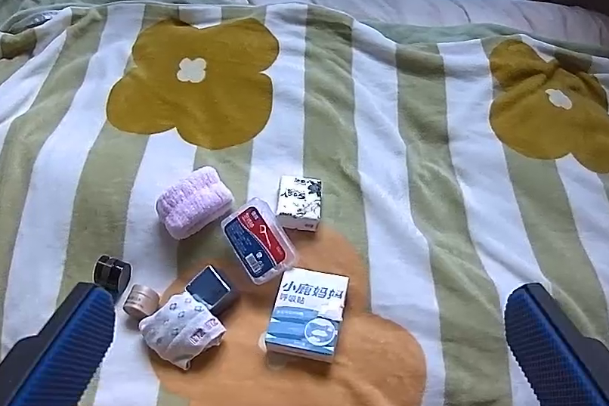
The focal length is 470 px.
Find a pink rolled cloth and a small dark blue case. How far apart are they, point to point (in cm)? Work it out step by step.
Pink rolled cloth: at (194, 201), depth ~ 48.9 cm
Small dark blue case: at (211, 289), depth ~ 45.6 cm
Difference in the image plane ~ 9.1 cm
Depth difference = 48.9 - 45.6 = 3.3 cm
Total distance = sqrt(difference in the image plane**2 + depth difference**2) = sqrt(9.1**2 + 3.3**2) = 9.7 cm
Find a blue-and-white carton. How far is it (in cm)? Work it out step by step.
Location: (309, 314)
Edge pixels: (273, 308), (342, 321)
Apparent size = sqrt((342 - 273)**2 + (321 - 308)**2) = 70 px
Real size ~ 6.7 cm
Depth = focal length * real size / apparent size = 470 * 6.7 / 70 = 45.0 cm
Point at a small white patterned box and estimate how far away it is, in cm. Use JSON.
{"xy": [300, 201], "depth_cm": 51.3}
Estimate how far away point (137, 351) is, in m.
0.425
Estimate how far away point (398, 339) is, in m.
0.430
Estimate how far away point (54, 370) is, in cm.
7.9
